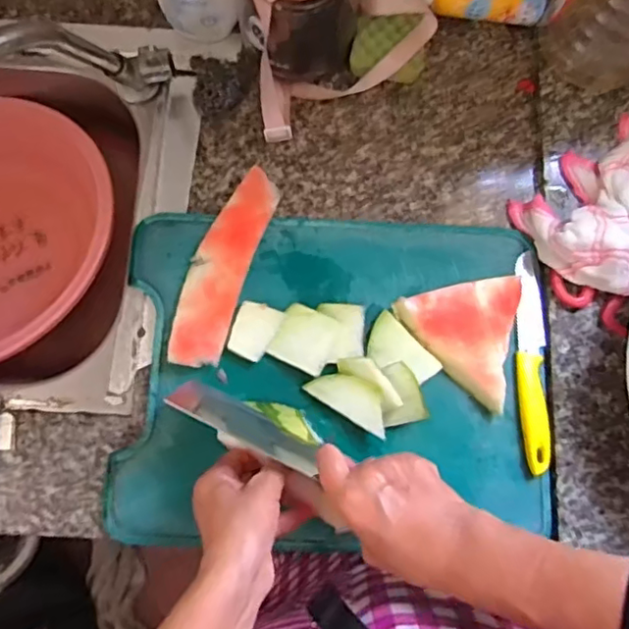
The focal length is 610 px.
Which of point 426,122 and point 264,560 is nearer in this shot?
point 264,560

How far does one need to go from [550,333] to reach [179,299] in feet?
1.15

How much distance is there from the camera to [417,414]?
0.55m

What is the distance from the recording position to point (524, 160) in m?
0.60

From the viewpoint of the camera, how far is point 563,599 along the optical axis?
1.228ft

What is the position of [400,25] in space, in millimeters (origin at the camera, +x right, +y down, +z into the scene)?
(86, -290, 567)

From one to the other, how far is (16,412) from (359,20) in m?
0.49

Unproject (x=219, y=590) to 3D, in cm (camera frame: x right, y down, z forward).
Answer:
(-6.1, 17.1, 41.7)

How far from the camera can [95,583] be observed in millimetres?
1219

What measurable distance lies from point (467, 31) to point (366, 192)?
210 mm

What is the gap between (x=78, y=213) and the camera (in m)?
0.71

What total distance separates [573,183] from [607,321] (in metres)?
0.14

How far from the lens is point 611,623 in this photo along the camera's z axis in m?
0.36

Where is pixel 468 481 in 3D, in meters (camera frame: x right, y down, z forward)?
(0.138, 0.143, 0.571)

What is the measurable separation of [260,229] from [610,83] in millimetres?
384

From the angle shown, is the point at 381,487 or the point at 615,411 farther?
the point at 615,411

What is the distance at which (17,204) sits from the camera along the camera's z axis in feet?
2.38

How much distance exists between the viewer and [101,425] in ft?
1.87

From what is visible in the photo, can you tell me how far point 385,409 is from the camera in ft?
1.80

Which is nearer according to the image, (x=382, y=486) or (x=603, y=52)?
(x=382, y=486)

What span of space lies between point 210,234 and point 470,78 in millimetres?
312
